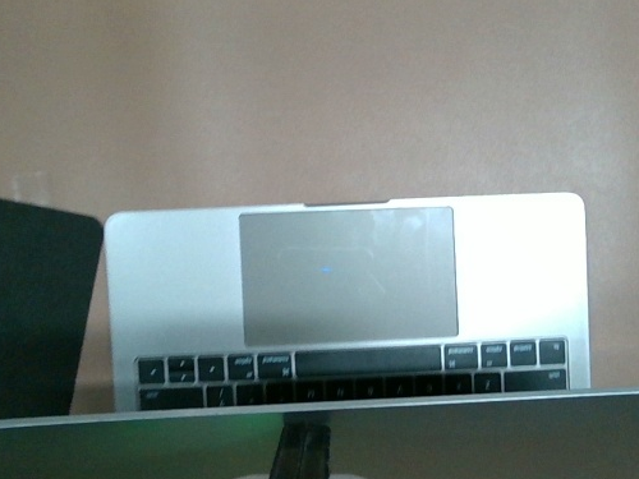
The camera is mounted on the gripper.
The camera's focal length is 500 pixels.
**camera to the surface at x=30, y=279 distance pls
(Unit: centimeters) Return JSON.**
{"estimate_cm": 32.1}

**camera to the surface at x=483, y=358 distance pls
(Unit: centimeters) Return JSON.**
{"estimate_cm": 30.7}

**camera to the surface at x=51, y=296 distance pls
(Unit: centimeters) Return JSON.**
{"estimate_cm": 32.0}

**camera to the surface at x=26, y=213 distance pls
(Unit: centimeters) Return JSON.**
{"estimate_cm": 32.3}

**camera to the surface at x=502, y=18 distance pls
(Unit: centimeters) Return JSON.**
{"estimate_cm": 32.4}

